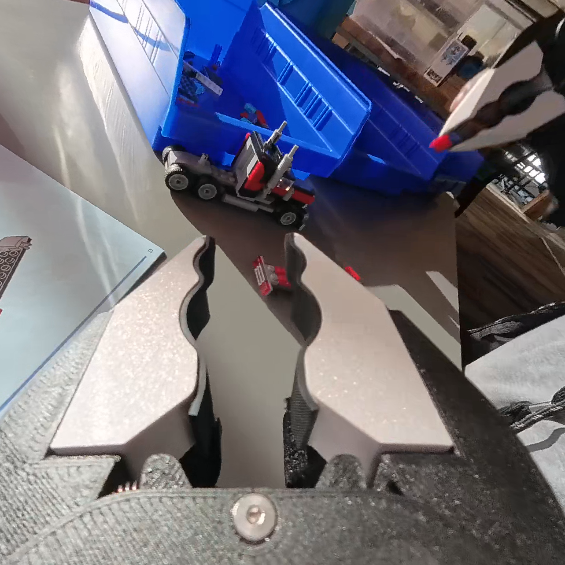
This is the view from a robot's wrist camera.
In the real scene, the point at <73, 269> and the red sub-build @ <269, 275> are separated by 126 mm, point to point.
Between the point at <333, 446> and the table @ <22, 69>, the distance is 346 mm.
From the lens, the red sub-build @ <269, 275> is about 254 mm away.
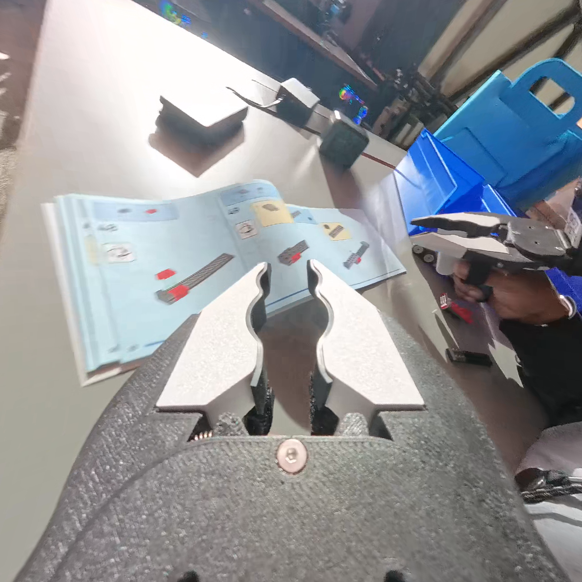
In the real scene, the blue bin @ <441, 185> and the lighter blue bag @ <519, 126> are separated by 441 mm, point to point.
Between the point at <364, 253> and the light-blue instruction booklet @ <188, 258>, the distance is 231 mm.
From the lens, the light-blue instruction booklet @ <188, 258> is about 192 mm away.
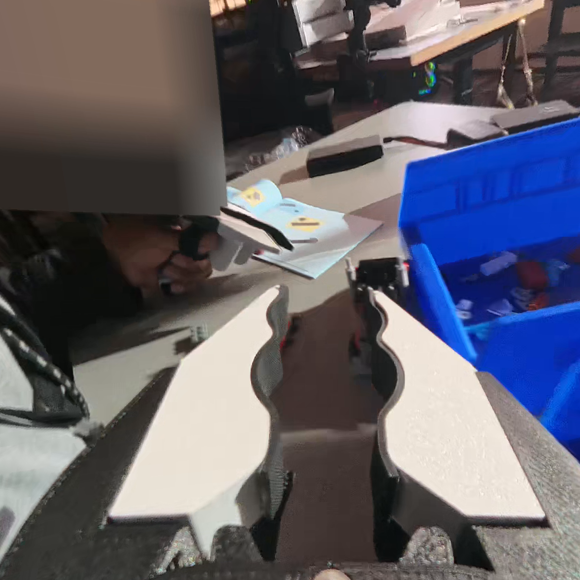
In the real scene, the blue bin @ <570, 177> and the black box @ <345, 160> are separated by 381 mm, point to point.
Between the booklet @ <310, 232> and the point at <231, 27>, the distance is 1291 mm.
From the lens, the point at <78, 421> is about 297 mm away.
